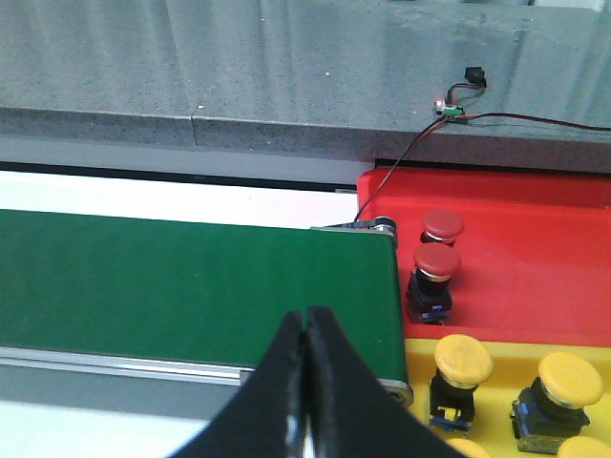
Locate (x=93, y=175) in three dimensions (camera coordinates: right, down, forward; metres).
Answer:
(-0.283, -0.058, 0.641)

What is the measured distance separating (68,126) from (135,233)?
0.784ft

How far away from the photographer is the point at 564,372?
304mm

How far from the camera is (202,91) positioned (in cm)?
60.6

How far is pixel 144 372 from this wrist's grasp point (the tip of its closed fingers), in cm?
24.4

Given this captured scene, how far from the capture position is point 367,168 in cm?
57.9

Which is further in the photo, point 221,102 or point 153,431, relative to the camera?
point 221,102

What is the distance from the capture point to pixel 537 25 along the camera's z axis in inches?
34.39

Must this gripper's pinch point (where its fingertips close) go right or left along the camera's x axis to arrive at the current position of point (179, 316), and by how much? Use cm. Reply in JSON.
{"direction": "left", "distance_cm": 9.4}

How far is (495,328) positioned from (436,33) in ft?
1.893

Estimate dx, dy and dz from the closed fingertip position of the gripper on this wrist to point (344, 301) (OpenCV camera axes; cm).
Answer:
(2.9, 3.3, 24.4)

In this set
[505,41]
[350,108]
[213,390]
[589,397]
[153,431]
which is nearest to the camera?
[589,397]

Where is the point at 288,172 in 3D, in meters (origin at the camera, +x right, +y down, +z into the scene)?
(-0.017, -0.058, 0.598)

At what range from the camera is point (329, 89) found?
0.619m

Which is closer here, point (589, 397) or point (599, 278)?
point (589, 397)

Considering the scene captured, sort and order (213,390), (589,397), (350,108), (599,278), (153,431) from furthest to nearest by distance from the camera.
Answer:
(350,108) > (599,278) > (213,390) > (153,431) > (589,397)

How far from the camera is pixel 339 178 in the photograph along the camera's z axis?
1.958 ft

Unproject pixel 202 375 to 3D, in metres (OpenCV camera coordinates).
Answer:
(-0.067, 0.106, 0.319)

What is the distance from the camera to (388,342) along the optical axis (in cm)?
33.0

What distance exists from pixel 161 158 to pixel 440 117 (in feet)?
1.137

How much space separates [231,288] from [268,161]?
0.252m

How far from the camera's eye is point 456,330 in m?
0.391

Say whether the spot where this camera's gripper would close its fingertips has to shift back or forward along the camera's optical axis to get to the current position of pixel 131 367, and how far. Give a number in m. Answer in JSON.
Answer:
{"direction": "forward", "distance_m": 0.205}

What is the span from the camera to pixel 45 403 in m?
0.367

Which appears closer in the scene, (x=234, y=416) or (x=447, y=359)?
(x=234, y=416)

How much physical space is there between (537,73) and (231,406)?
72.7 centimetres

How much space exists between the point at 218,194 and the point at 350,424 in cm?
54.1
